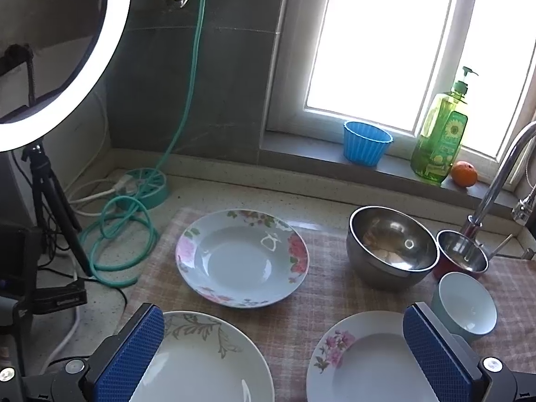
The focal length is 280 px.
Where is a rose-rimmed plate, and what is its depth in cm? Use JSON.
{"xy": [242, 258], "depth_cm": 40.8}
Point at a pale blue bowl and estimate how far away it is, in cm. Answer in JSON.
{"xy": [466, 312], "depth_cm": 35.0}
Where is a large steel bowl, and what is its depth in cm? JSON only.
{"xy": [392, 252], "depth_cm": 42.3}
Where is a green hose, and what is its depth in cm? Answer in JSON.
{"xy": [122, 234], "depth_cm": 44.2}
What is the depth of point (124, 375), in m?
0.07
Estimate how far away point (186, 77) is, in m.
0.48
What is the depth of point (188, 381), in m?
0.26
